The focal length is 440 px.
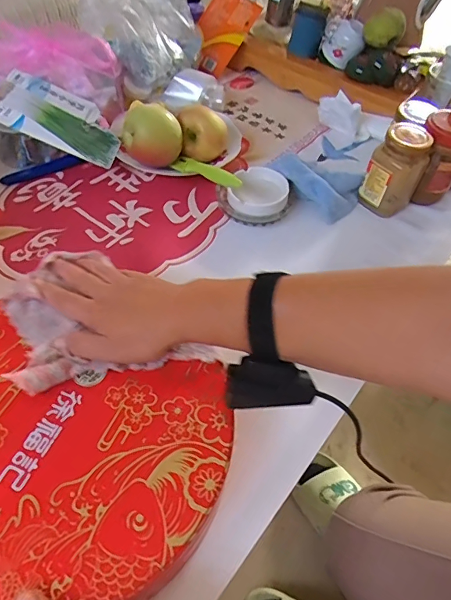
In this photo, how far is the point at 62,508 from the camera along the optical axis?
310 mm

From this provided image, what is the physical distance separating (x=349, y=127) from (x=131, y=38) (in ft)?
1.20

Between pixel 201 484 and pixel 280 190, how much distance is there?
414mm

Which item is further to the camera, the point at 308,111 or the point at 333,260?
the point at 308,111

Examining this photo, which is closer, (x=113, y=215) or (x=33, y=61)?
(x=113, y=215)

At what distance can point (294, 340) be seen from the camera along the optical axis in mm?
314

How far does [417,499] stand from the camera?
0.42 m

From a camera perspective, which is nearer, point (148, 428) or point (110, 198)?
point (148, 428)

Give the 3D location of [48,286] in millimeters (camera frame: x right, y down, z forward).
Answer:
(-164, -12, 410)

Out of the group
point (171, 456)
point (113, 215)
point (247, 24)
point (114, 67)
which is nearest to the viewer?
point (171, 456)

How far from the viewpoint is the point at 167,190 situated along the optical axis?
25.08 inches

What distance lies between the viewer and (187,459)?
337 mm

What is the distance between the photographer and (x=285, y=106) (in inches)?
31.60

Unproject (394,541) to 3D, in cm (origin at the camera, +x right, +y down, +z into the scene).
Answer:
(14.0, 20.1, 36.8)

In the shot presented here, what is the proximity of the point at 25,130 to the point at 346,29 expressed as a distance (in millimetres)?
563

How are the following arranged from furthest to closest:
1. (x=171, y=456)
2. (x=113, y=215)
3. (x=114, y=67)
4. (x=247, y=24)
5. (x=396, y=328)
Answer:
(x=247, y=24), (x=114, y=67), (x=113, y=215), (x=171, y=456), (x=396, y=328)

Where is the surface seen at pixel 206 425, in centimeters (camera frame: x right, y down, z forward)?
(-1.5, 10.0, 35.4)

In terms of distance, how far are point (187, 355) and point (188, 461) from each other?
8.8 cm

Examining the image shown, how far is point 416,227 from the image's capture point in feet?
2.04

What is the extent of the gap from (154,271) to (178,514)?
1.005ft

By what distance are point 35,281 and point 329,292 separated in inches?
10.92

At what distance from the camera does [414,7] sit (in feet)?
2.55

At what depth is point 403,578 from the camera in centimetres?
35.7
